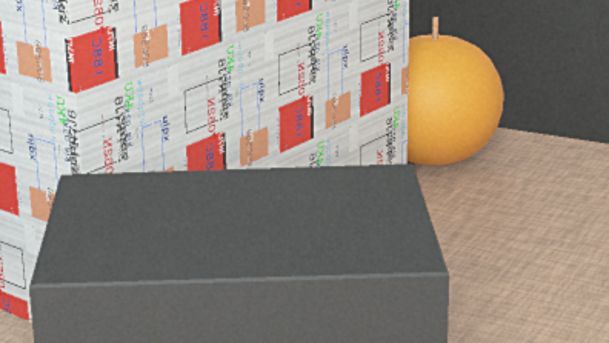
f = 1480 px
the box @ (240, 339) distance to camera ... 0.418 m.
greater camera distance (pixel (366, 314), pixel (363, 169)) ... Pixel (363, 169).
measured depth of pixel (374, 188) ... 0.473 m.
measured depth of pixel (354, 22) ... 0.612 m.
farther item, pixel (65, 279) vs pixel (391, 133) ... Pixel (391, 133).
viewer distance to pixel (272, 336) ... 0.418 m.
